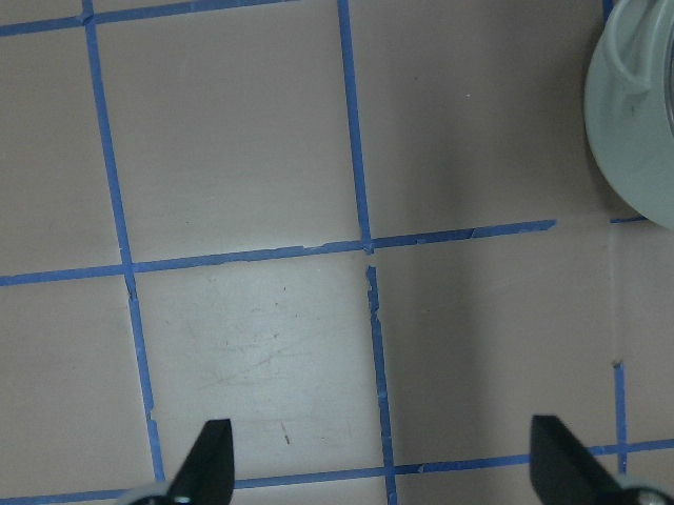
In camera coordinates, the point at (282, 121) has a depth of 18.4 inches.
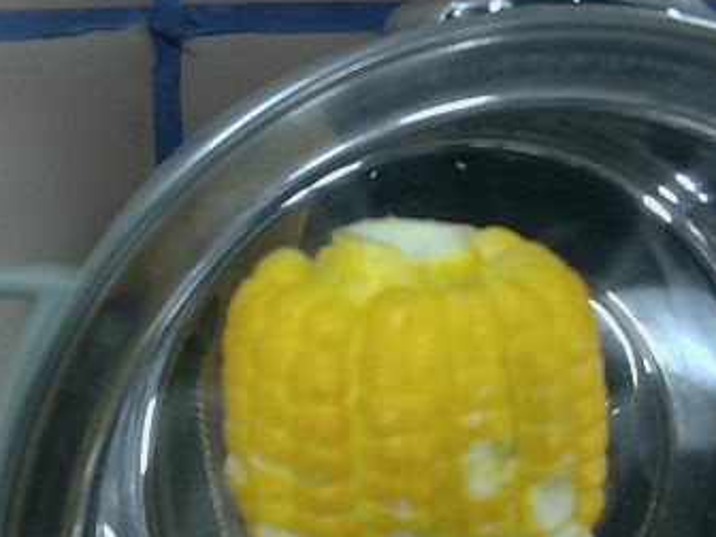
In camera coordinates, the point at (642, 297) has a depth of 11.7 inches.
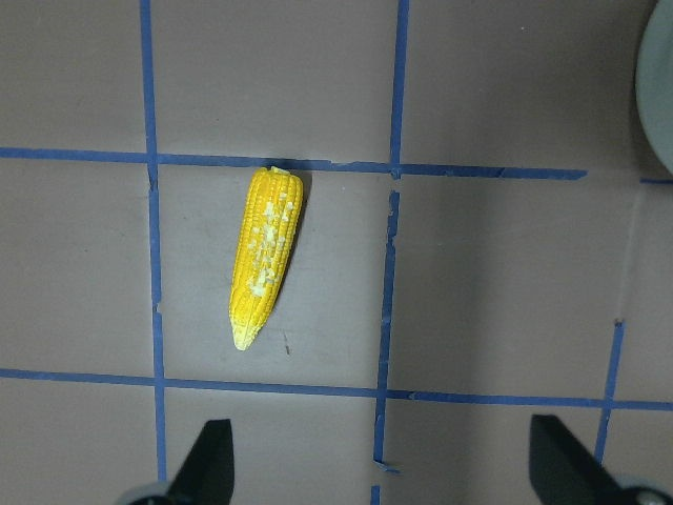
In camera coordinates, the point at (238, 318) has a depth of 18.6 inches.
